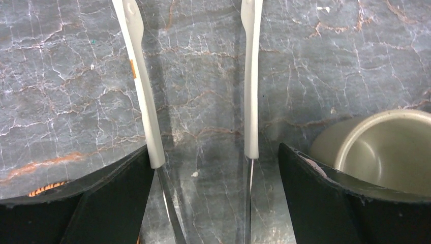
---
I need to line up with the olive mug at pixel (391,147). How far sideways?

Probably 10.7 centimetres right.

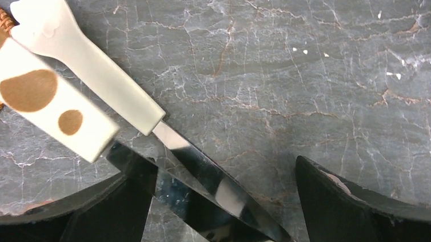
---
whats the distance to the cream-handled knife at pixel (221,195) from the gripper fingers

About 1.9 centimetres.

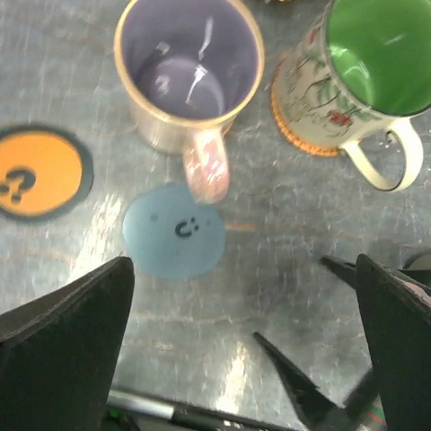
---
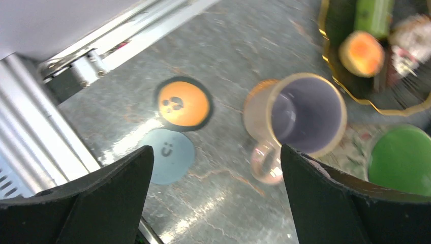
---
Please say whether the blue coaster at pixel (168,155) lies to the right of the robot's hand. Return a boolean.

False

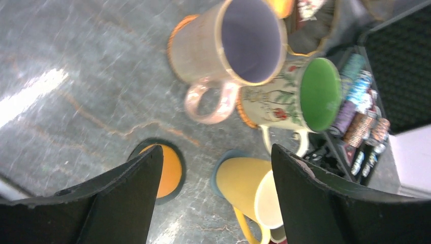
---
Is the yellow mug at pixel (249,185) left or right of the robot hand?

I'm going with right.

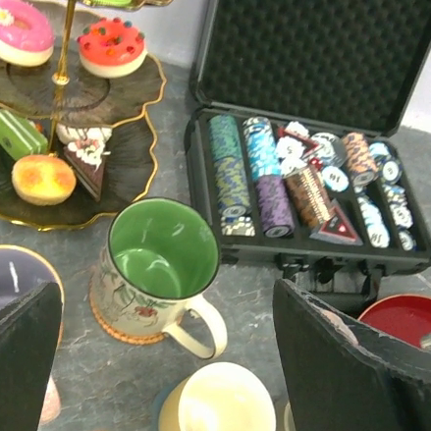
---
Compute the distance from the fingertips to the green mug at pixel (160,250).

The fingertips are 30.8 centimetres from the green mug at pixel (160,250).

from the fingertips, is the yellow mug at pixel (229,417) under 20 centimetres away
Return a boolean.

False

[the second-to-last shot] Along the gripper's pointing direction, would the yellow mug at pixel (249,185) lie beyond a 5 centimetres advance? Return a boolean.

False

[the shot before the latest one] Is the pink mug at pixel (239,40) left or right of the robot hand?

Easy: right.

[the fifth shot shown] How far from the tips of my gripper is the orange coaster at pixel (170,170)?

Approximately 17.2 centimetres.

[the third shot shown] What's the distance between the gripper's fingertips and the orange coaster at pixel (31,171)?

I'd put it at 24.6 centimetres.

